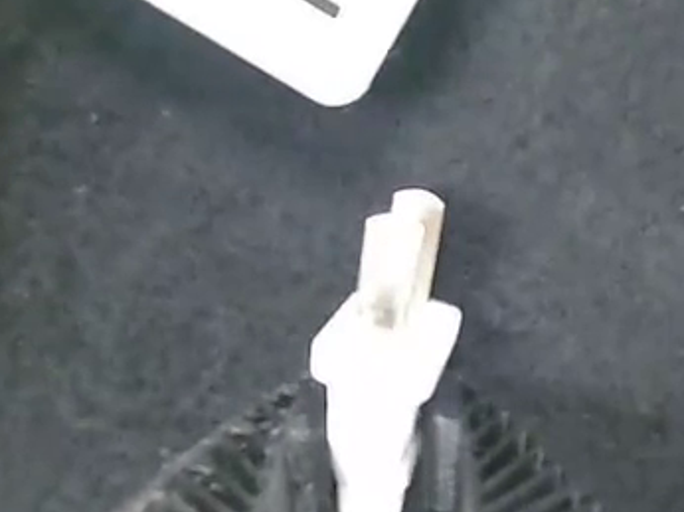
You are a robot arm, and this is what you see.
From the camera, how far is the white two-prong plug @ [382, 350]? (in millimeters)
Maybe 110 mm.
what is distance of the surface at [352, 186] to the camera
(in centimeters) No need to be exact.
Its depth is about 11 cm.
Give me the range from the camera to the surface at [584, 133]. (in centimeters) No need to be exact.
I'd estimate 11 cm.
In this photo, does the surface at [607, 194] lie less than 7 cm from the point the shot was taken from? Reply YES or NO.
NO
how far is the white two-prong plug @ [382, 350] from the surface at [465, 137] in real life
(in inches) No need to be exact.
It's about 1 in.
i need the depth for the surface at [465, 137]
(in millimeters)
The surface at [465, 137] sits about 111 mm away.
